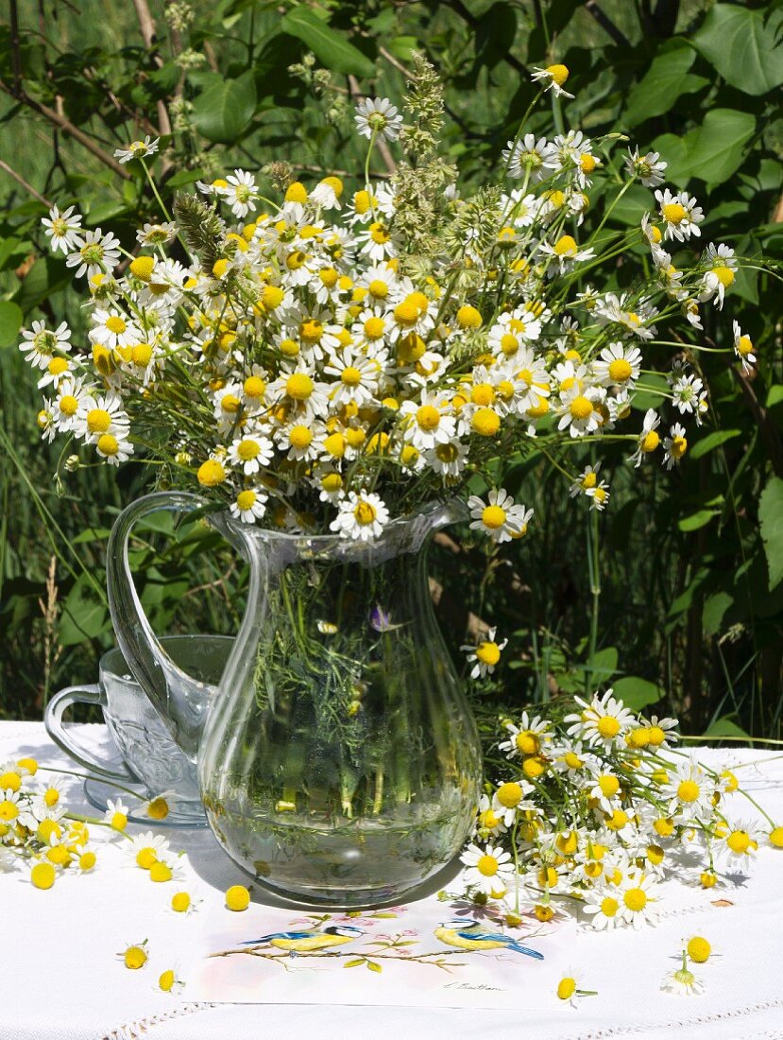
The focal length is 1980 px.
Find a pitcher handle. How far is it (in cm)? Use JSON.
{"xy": [142, 631], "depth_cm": 120.5}
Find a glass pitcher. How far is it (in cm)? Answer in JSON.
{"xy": [323, 710], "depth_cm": 109.4}
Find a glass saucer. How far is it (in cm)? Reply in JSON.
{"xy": [139, 790], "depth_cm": 130.4}
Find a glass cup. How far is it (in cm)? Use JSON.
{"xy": [145, 723], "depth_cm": 126.9}
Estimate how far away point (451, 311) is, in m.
1.080
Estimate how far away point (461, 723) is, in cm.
114.6
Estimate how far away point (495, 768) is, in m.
1.243
